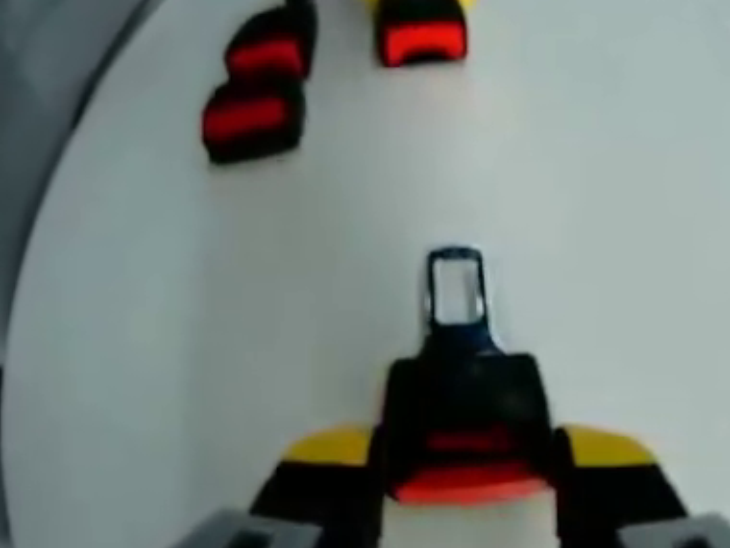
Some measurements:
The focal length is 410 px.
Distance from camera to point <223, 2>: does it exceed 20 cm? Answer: Yes
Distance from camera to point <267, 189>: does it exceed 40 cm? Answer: No
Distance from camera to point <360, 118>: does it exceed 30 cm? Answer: No
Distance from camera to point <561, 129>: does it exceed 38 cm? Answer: No
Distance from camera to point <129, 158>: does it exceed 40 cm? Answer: No
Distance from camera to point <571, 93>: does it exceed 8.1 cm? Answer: Yes
